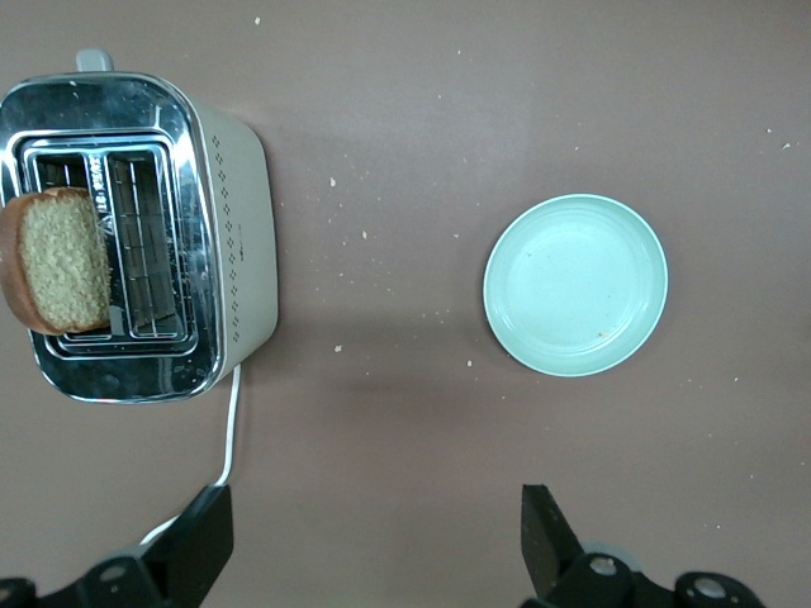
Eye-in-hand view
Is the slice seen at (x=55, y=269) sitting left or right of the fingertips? left
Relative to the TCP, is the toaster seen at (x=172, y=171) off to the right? No
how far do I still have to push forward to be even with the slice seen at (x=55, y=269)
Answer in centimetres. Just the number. 18.5
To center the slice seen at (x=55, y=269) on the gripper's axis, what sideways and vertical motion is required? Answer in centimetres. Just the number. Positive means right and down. [-23.9, -7.5]
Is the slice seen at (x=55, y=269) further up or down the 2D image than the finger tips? Up
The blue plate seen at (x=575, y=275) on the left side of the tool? No
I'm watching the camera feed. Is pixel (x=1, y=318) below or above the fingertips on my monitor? Above
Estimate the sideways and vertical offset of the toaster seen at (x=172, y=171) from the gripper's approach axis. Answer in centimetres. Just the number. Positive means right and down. [-16.0, -14.4]
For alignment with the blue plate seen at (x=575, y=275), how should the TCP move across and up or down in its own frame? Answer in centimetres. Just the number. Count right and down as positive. [19.1, -6.6]
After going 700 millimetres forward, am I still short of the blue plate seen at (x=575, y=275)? No
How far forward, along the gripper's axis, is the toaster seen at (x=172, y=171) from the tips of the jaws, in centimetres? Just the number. 19.9
